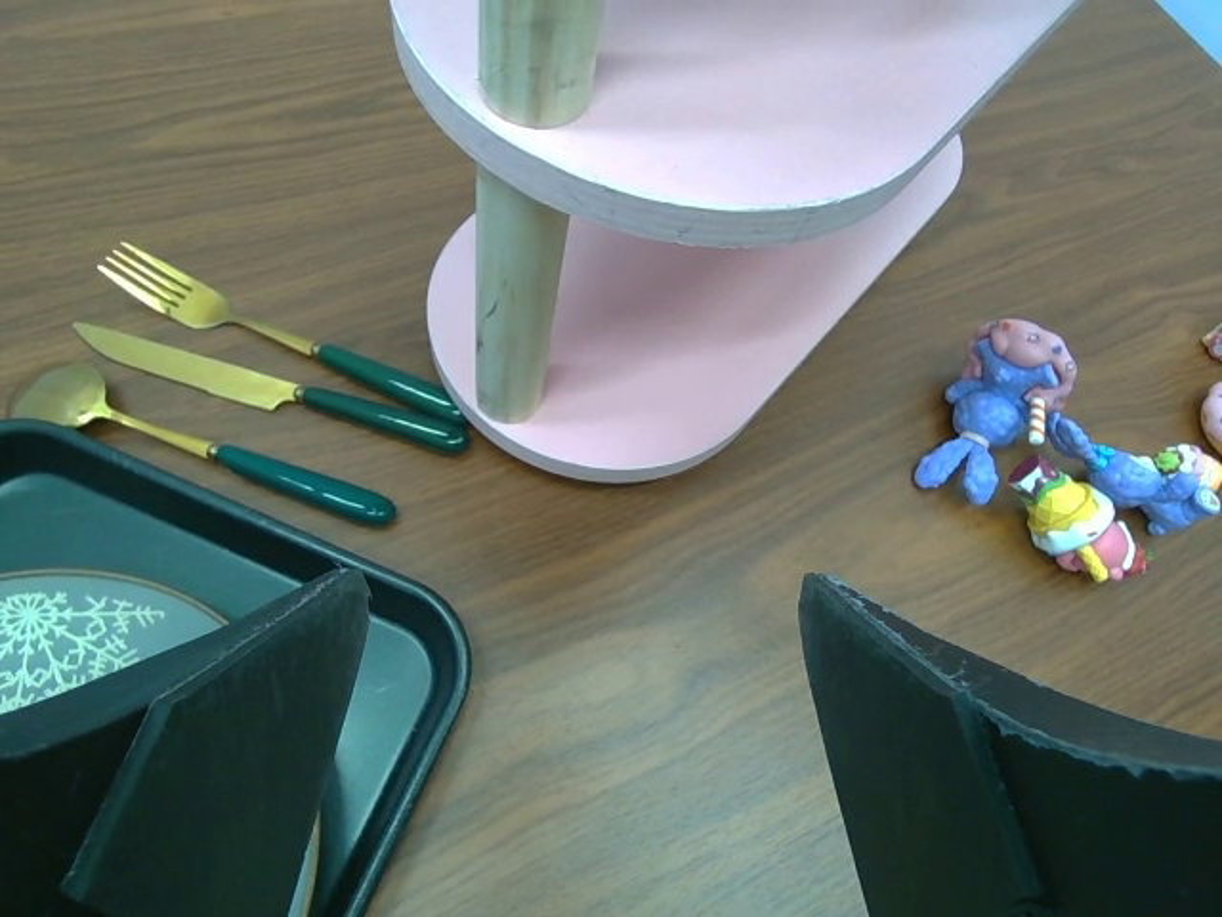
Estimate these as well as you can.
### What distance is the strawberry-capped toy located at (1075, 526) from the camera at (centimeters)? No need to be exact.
approximately 36cm

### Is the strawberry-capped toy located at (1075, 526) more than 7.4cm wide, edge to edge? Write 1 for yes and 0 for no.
0

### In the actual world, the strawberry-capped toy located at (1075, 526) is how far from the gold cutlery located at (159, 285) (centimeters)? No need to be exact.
approximately 47cm

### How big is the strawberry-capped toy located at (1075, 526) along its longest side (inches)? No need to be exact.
approximately 3in

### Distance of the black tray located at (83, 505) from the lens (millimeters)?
approximately 317mm

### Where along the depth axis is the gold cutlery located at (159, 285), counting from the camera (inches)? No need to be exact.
approximately 15in

